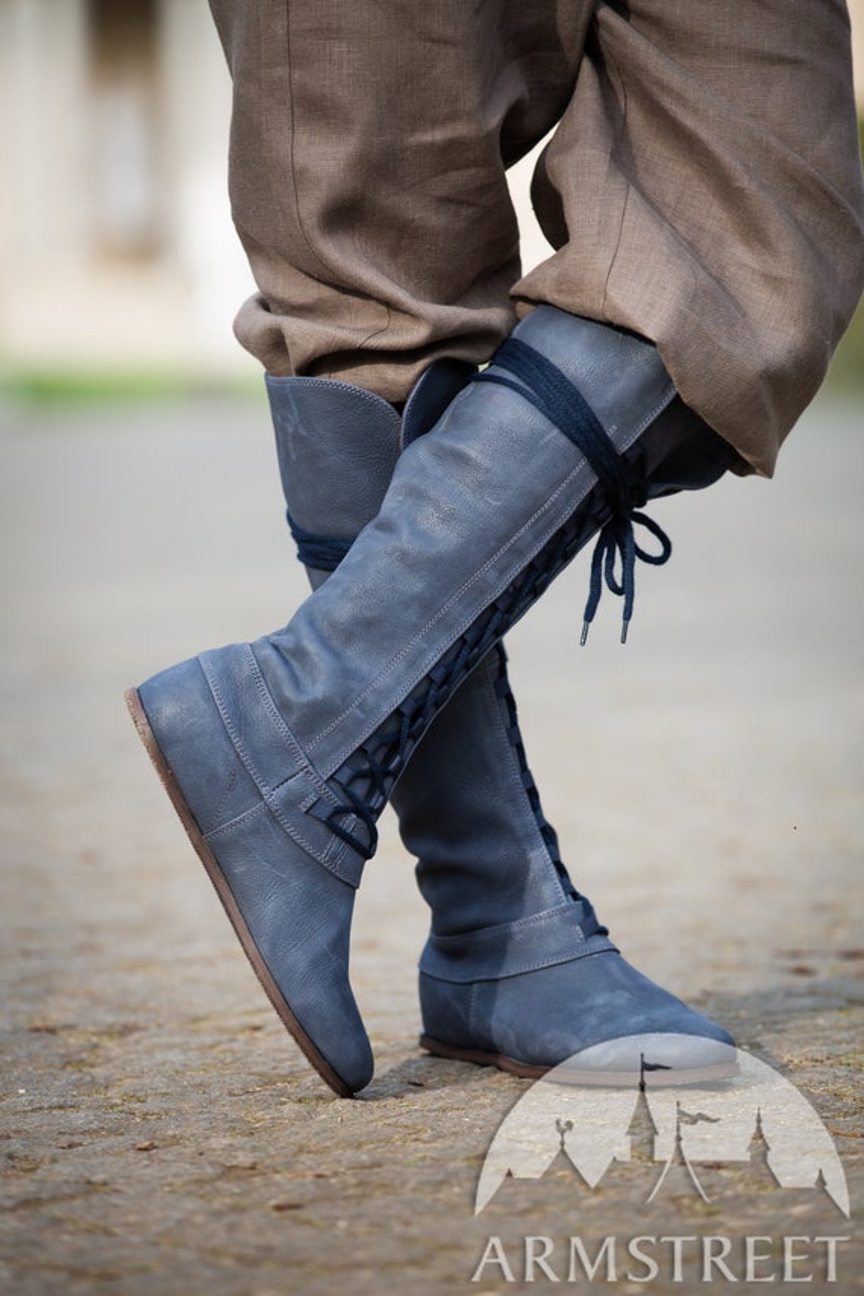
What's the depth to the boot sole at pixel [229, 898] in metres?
about 1.63 m
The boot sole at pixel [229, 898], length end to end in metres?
about 0.27 m
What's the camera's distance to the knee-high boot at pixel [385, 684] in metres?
about 1.62 m
